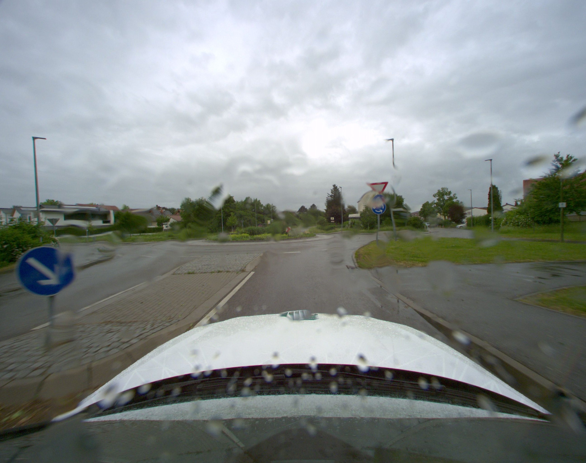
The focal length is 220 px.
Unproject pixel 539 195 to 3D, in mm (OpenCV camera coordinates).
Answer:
(25954, -3671, 23455)

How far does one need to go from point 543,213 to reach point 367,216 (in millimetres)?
21255

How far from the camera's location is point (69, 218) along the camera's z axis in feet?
176

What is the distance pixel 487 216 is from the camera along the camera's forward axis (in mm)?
37678

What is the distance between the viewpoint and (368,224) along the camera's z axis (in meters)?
41.5

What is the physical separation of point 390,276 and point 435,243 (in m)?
10.8

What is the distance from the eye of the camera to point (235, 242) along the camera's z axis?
20.1 meters

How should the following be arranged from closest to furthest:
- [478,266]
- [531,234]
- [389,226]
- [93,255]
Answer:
[93,255] < [478,266] < [531,234] < [389,226]

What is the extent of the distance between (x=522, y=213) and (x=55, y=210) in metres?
89.7

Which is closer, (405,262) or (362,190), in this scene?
(405,262)

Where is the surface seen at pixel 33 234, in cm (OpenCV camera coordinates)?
(-1584, 27, 1318)

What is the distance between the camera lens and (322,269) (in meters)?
8.26

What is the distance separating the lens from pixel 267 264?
9.19m

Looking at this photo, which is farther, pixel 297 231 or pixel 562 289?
pixel 297 231

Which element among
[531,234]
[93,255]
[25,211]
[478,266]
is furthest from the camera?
[25,211]

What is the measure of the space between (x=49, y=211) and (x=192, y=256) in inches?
2476

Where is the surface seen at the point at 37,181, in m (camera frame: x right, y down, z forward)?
(-17.75, -3.30, 14.99)

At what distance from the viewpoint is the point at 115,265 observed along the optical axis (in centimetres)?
285

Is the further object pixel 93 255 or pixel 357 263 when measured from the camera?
pixel 357 263

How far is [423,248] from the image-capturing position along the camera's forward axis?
39.9 ft

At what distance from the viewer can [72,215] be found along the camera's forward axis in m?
54.2

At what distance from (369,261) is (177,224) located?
73538mm

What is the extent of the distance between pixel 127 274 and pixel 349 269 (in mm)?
6807
